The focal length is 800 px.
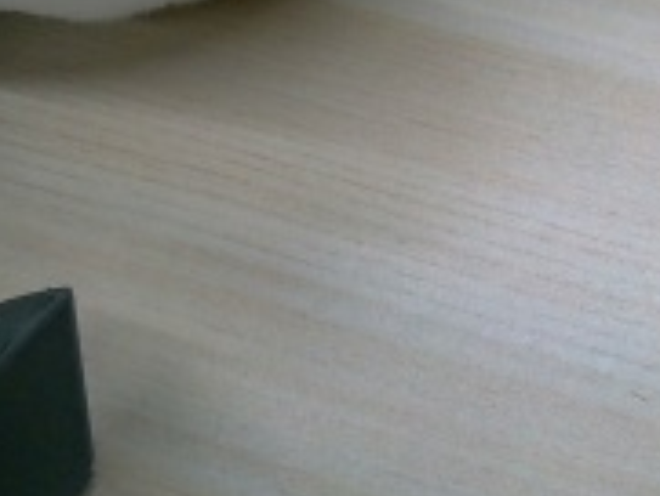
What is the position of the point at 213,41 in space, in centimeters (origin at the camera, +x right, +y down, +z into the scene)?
(-1.9, -3.4, 13.4)

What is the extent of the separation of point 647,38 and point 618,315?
5.2 cm

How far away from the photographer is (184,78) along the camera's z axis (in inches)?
5.13

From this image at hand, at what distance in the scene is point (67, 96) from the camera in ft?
0.42

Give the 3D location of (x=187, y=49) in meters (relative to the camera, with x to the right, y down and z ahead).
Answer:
(-0.023, -0.033, 0.133)

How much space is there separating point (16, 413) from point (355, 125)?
70mm

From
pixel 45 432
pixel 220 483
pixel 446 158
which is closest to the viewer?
pixel 45 432

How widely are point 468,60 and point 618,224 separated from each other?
1.46 inches

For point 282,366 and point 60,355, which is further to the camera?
point 282,366

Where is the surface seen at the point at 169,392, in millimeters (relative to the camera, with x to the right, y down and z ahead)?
(-21, 19, 105)

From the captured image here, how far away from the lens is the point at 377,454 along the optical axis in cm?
9.9

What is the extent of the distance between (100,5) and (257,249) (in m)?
0.04

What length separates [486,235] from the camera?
114 millimetres

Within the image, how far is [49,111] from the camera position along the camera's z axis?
0.13 m

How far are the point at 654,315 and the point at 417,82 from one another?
0.05 meters

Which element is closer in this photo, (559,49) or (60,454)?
(60,454)

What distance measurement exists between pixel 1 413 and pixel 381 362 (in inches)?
1.98

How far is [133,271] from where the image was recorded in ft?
0.37

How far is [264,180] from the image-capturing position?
0.12m

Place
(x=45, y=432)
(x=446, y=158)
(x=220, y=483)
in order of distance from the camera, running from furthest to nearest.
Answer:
(x=446, y=158), (x=220, y=483), (x=45, y=432)

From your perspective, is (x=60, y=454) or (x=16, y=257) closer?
(x=60, y=454)

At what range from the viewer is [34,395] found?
7.4 centimetres

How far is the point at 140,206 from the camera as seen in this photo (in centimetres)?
11.9
